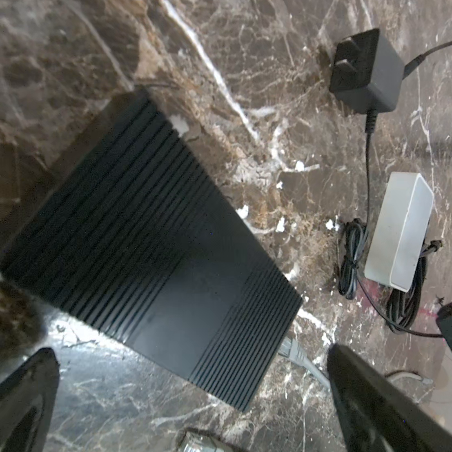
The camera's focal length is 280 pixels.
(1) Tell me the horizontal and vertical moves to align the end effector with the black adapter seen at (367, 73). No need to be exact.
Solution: Move 114 mm right and 81 mm up.
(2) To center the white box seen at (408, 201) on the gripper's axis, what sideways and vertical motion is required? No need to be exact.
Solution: Go 206 mm right and 23 mm down.
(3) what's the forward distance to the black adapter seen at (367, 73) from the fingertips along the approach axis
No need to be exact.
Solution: Approx. 127 mm.
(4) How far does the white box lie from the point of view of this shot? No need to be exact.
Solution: Looks like 256 mm.
